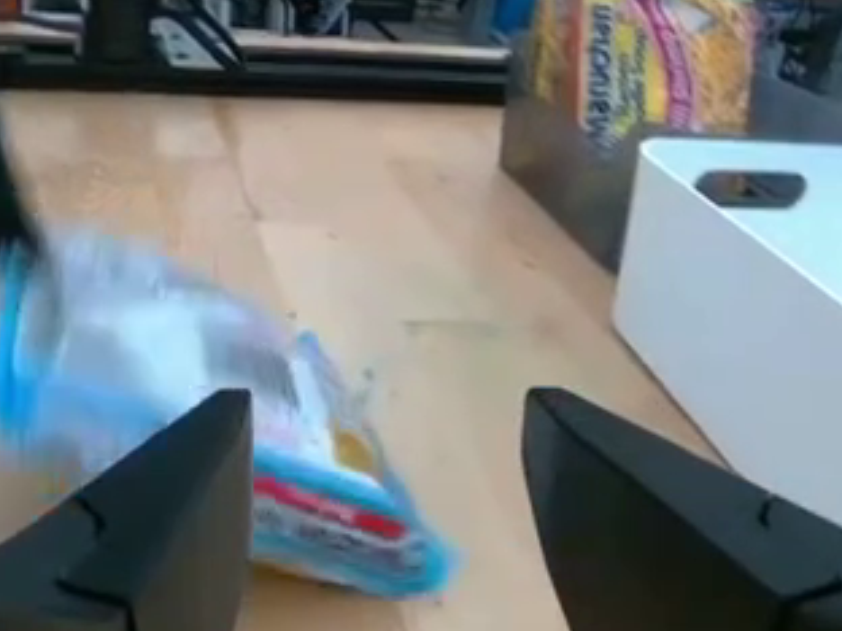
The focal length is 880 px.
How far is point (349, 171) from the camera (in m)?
0.53
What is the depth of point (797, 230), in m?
0.40
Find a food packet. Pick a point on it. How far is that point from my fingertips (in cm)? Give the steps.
Where the fingertips would meet: pixel (386, 420), depth ≈ 10.9 cm
Food packet: pixel (649, 33), depth ≈ 50.2 cm
Ahead = object depth − fingertip depth = 50.2 − 10.9 = 39.3 cm
Right of the fingertips ≈ 19.0 cm
Down from the fingertips ≈ -15.6 cm
Total distance = √(ahead² + right² + down²) = √(39.3² + 19.0² + (-15.6)²) = 46.4 cm
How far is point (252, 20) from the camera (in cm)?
225.3
